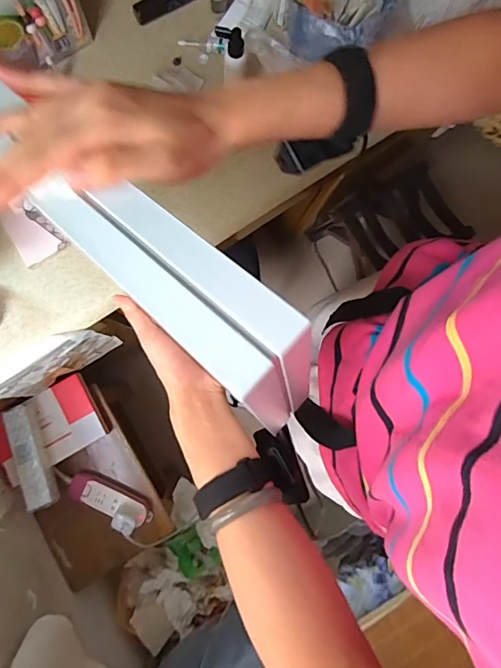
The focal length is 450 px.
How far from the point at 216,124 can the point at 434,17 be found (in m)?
0.49

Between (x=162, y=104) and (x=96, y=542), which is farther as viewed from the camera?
(x=96, y=542)

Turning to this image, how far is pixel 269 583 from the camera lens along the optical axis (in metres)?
0.37

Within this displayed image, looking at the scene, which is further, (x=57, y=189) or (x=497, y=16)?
(x=497, y=16)

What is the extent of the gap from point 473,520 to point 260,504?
0.656 feet

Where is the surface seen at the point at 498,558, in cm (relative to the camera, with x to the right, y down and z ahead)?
(10.0, 9.0, 21.2)

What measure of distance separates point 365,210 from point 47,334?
871 mm

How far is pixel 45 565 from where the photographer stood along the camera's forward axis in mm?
886

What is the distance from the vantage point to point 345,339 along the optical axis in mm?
499

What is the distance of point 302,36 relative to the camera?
21.78 inches

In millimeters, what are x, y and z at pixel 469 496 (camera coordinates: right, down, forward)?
(100, 73, 236)

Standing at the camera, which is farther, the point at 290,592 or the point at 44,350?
the point at 44,350

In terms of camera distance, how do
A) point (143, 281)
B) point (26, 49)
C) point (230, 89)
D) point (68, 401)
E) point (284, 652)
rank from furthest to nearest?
point (68, 401) → point (26, 49) → point (284, 652) → point (230, 89) → point (143, 281)

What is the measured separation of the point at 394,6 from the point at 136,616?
4.083ft

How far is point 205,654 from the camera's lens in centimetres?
100.4

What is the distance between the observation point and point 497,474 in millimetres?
224

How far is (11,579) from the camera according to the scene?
0.78m

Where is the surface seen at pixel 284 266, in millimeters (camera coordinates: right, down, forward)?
(94, -206, 1317)

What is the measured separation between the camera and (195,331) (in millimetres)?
227

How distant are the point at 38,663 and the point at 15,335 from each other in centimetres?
46.6

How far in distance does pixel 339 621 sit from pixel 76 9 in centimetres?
74.8

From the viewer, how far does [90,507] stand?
3.049ft

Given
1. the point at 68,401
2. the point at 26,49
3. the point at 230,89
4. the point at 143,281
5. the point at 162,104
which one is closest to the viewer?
the point at 143,281
